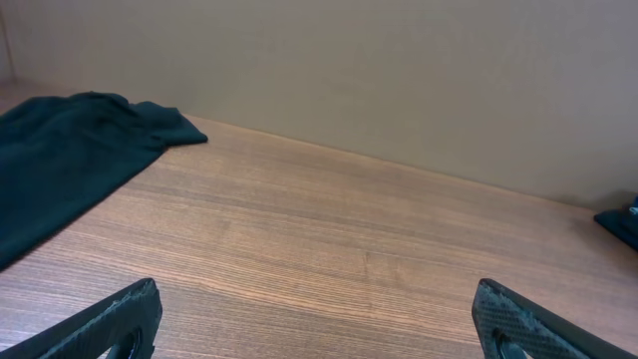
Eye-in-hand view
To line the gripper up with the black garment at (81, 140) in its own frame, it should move 30.1cm to the left and 6.0cm down.
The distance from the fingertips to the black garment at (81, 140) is 44.0cm.
